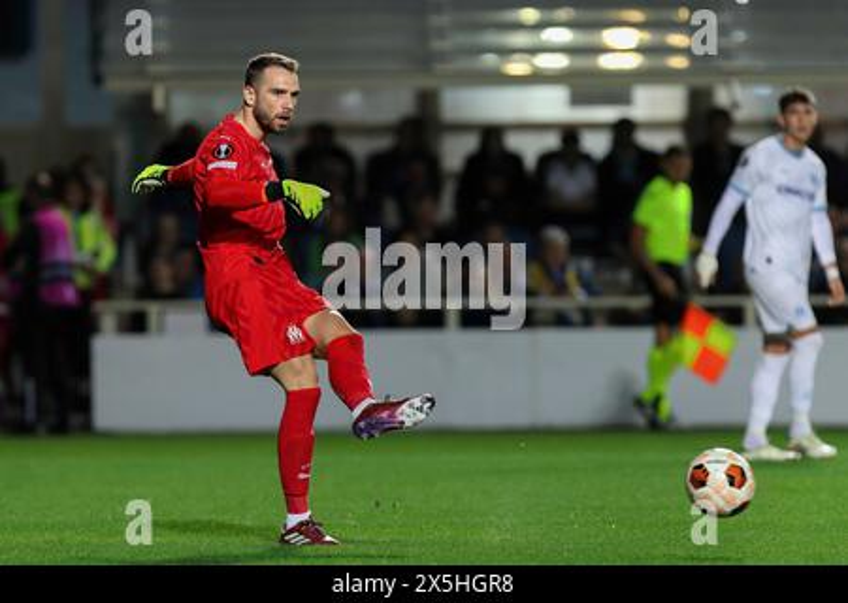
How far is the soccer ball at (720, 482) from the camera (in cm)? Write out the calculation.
Edge pixels: (684, 481), (756, 481)
Physical size ≈ 29.7 cm
Size in pixels = 756 - 684 = 72 px
Focal length ≈ 2390 px
Distance from the camera = focal length × physical size / size in pixels = 2390 × 29.7 / 72 = 985.9 cm
